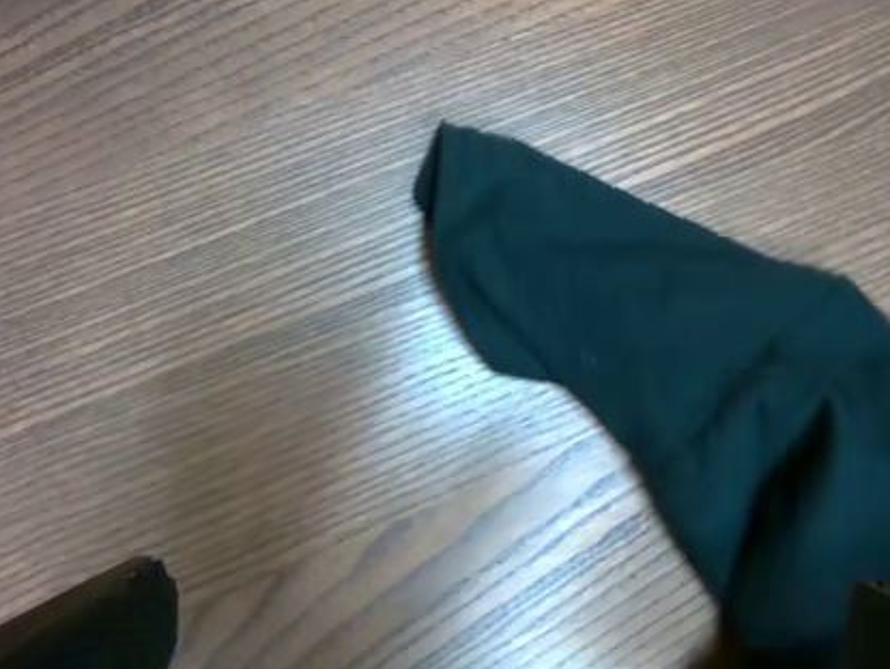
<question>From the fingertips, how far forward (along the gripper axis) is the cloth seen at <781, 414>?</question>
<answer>0.191 metres</answer>
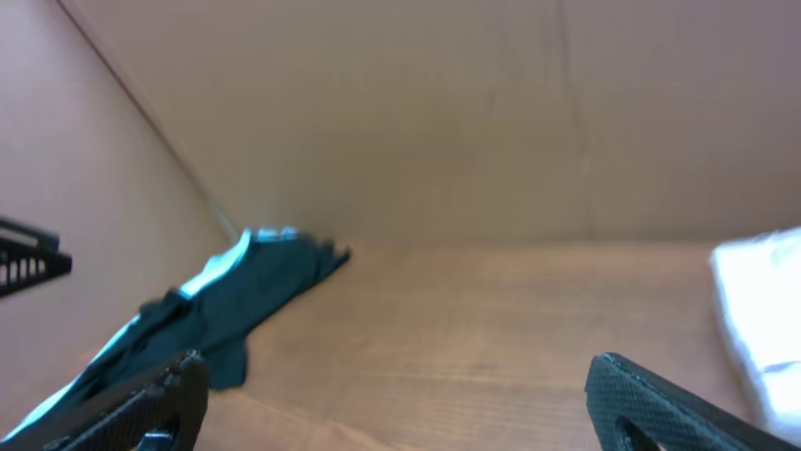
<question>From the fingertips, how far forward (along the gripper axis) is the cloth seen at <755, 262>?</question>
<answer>0.255 metres</answer>
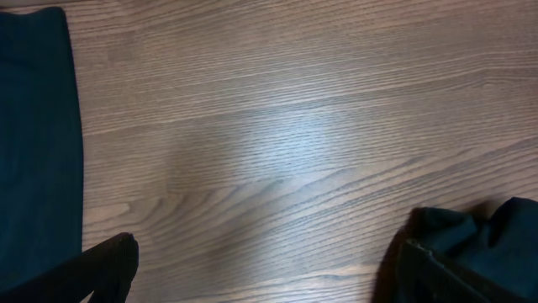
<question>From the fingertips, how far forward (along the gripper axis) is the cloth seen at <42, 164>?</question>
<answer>0.202 metres</answer>
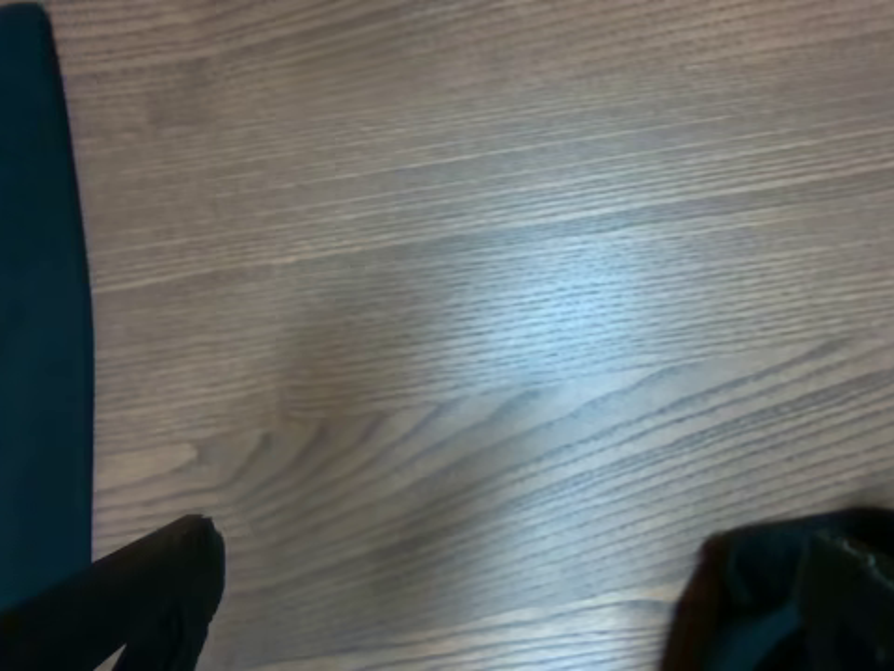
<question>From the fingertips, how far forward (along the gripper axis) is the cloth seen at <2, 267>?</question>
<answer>0.223 metres</answer>
